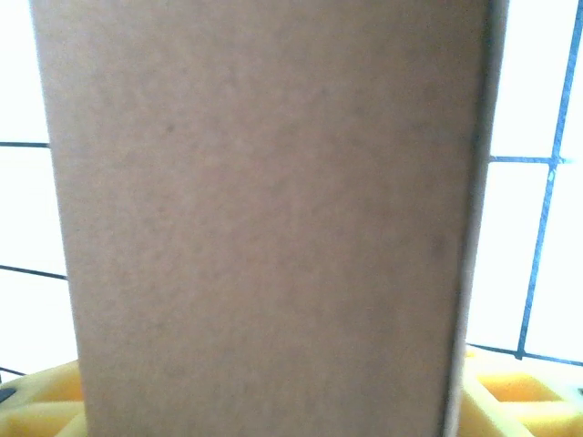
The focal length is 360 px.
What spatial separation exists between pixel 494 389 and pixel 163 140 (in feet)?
0.25

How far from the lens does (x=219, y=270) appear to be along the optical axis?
0.171 ft

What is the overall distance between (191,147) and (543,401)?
0.07 meters

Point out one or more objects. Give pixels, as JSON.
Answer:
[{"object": "blurred cardboard panel", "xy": [273, 218]}]

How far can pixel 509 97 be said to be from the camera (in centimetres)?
16.3

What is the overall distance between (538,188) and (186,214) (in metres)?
0.18

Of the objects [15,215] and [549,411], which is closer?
[549,411]

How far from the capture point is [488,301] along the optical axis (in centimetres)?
18.5

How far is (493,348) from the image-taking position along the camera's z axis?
0.19 meters

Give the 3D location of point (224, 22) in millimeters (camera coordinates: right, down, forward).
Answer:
(-8, -24, 44)

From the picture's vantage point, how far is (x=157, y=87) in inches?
1.85

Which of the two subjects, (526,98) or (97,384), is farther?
(526,98)

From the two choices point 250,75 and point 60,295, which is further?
point 60,295

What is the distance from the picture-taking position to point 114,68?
4.7 centimetres

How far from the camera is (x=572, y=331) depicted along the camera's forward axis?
176mm

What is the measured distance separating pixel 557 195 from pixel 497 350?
0.278 feet

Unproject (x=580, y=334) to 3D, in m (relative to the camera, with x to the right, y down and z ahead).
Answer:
(0.142, 0.056, 0.175)

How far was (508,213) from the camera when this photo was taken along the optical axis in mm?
173
